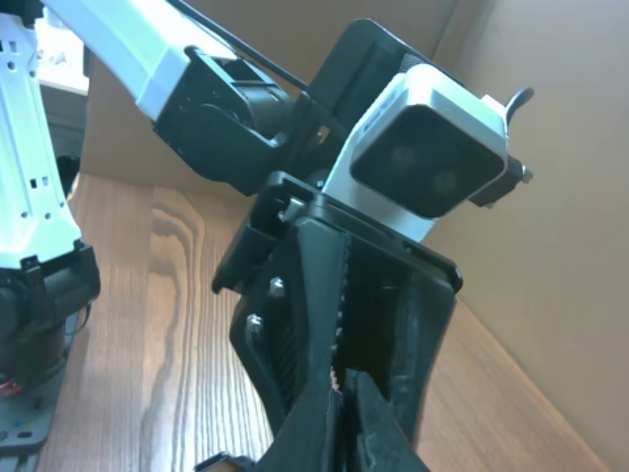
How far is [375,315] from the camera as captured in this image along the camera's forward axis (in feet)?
0.58

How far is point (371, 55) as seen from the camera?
223mm

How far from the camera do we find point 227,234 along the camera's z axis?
86.9 centimetres

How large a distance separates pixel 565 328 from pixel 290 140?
695 millimetres

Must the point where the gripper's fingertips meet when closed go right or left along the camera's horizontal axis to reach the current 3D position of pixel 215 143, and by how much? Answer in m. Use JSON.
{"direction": "left", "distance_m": 0.063}

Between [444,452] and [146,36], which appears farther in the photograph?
[444,452]

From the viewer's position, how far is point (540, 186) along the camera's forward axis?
79.8 centimetres

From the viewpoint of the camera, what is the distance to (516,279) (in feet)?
2.71

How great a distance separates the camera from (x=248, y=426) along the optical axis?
0.50m

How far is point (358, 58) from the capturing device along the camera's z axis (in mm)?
226

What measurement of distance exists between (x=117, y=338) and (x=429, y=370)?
0.51 metres

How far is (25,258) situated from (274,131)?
0.26 m

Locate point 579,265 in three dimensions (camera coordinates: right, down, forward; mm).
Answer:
(464, 52, 708)

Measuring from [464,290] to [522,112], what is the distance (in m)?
0.41

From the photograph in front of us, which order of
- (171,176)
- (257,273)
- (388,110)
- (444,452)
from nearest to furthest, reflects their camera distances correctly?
(388,110) < (257,273) < (444,452) < (171,176)

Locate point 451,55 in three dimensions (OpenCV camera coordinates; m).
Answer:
(0.333, -0.438, 1.006)

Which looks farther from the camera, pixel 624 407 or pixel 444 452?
pixel 624 407

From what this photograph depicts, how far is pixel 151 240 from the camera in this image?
767 millimetres

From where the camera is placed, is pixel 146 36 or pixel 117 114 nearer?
pixel 146 36

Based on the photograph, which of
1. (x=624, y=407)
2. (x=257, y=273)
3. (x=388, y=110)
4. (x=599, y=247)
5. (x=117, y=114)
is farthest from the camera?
(x=117, y=114)

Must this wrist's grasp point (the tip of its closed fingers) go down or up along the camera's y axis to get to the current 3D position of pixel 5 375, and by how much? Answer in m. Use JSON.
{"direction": "down", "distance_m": 0.098}

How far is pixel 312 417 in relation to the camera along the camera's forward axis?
0.07 m

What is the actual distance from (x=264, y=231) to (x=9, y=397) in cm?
38.3

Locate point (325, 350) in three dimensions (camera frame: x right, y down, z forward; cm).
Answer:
(0.4, 3.5, 12.9)

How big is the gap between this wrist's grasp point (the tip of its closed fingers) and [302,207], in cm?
8.9

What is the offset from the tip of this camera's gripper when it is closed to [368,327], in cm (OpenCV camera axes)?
(1.6, 0.3, 8.2)

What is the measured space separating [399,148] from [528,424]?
0.67m
